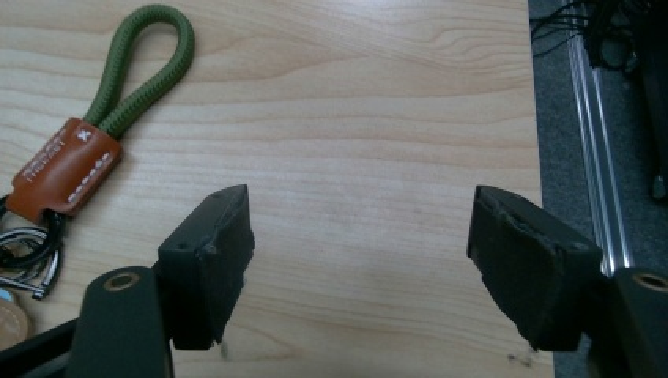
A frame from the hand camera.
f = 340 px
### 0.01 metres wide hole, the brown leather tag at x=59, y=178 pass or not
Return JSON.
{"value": false}

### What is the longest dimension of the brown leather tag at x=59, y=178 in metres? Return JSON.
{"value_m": 0.039}

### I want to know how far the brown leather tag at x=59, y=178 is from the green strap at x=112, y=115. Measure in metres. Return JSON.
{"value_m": 0.030}

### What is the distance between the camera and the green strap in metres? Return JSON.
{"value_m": 0.134}

